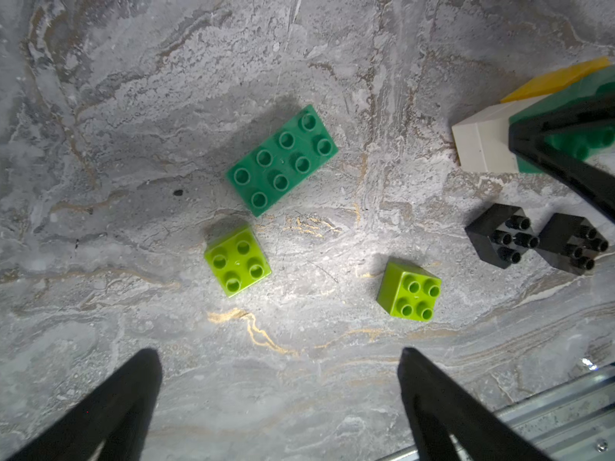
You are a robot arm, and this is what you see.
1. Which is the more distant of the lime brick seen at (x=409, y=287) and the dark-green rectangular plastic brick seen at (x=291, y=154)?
That's the lime brick.
